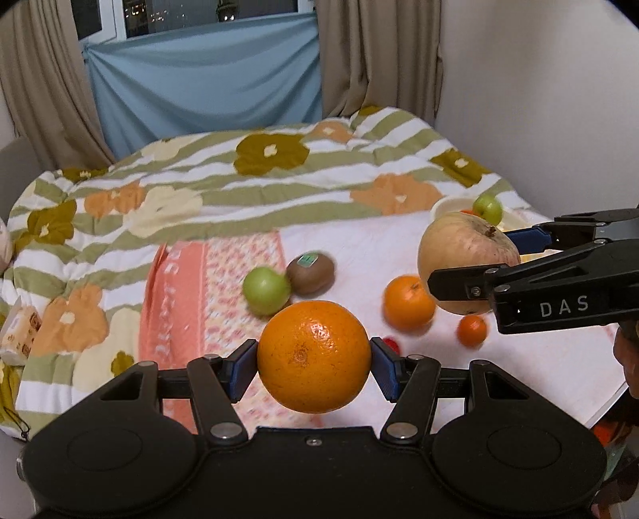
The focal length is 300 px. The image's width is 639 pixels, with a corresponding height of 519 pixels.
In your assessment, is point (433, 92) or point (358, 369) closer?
point (358, 369)

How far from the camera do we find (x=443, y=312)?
33.1 centimetres

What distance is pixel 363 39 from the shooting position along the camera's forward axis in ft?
3.11

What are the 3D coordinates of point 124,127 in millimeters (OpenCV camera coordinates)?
(-969, -762, 1138)

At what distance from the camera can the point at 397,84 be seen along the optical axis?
1186mm

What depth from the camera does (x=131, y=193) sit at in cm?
82.8

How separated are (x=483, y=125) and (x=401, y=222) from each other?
106.4 centimetres

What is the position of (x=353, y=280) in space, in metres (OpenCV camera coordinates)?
(0.047, 0.003, 0.371)

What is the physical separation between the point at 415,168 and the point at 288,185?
0.42 meters

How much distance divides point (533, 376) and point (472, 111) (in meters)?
1.30

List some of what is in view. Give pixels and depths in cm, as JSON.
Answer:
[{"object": "pink-and-white cloth", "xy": [180, 311], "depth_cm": 33.4}, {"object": "green apple", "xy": [266, 290], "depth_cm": 31.0}, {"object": "kiwi", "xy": [312, 272], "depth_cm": 33.7}, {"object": "small orange-red fruit", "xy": [472, 329], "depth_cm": 28.5}]

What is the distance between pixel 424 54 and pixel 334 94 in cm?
52.9

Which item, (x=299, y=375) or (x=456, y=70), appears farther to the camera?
(x=456, y=70)

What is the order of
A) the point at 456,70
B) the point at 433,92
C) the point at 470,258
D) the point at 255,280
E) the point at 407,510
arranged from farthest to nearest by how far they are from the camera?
the point at 433,92
the point at 456,70
the point at 255,280
the point at 470,258
the point at 407,510

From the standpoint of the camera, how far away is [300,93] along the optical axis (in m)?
1.32

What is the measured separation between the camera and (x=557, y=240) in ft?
0.50

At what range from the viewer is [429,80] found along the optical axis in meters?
1.20

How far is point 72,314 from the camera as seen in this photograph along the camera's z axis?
21.39 inches
